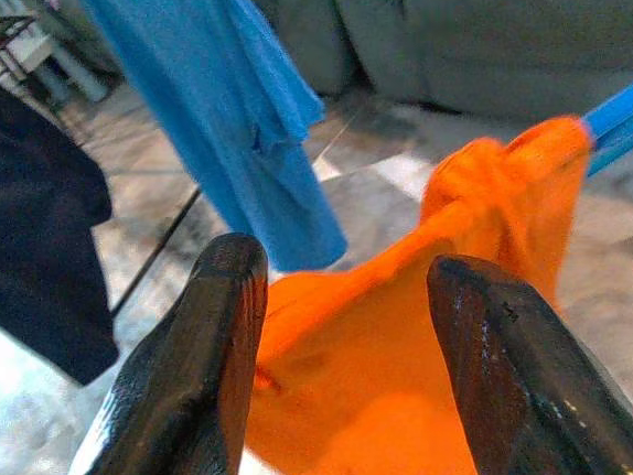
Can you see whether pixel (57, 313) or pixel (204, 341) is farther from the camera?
pixel (57, 313)
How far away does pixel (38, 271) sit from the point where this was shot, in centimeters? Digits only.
47.6
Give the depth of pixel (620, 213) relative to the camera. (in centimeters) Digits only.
87.9
